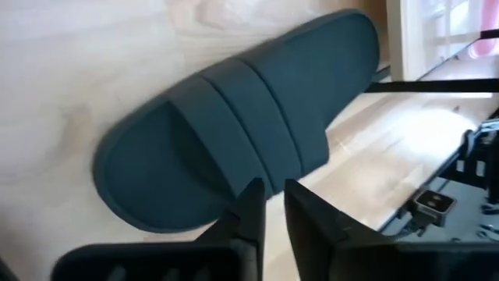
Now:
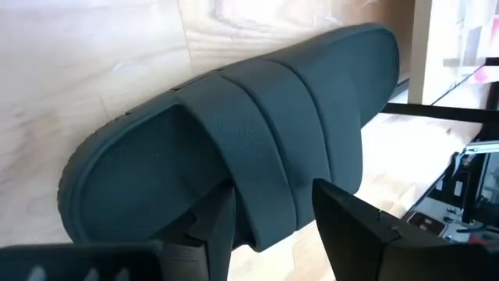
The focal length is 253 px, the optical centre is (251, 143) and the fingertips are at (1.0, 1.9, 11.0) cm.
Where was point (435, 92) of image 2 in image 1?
[419, 69]
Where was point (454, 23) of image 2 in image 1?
[431, 4]
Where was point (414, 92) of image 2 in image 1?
[396, 71]
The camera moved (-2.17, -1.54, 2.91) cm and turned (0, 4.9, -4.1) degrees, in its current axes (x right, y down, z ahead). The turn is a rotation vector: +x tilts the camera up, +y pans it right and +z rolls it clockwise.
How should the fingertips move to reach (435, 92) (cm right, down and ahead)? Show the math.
Match in image 1: (419, 69)
Lens distortion: small
Without the rotation = (419, 69) rotated by (0, -4.9, 4.1) degrees = (394, 84)
Shift in x = 394 - 435 = -41 px
Pixels from centre = 394 - 251 = 143 px
Depth = (focal length * move right - pixels from centre * move ahead) / shift = (253 * (-2.17) - 143 * 2.91) / (-41) = (-549.01 - 416.13) / (-41) = -965.14 / (-41) = 23.5 cm
Right of the camera: about 17.3 cm
Down from the camera: about -4.8 cm
From the fingertips = (right, down, depth) - fingertips = (17.3, -4.8, 23.5) - (1.0, 1.9, 11.0) = (16.3, -6.7, 12.5) cm
Would closing now pinch that exact spot? no
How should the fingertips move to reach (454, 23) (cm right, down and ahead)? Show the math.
Match in image 1: (431, 4)
Lens distortion: small
Without the rotation = (431, 4) rotated by (0, -4.9, 4.1) degrees = (409, 23)
Shift in x = 409 - 454 = -45 px
Pixels from centre = 409 - 251 = 158 px
Depth = (focal length * move right - pixels from centre * move ahead) / shift = (253 * (-2.17) - 158 * 2.91) / (-45) = (-549.01 - 459.78) / (-45) = -1008.79 / (-45) = 22.4 cm
Right of the camera: about 18.2 cm
Down from the camera: about -10.7 cm
From the fingertips = (right, down, depth) - fingertips = (18.2, -10.7, 22.4) - (1.0, 1.9, 11.0) = (17.2, -12.6, 11.4) cm
Would closing now pinch that exact spot? no
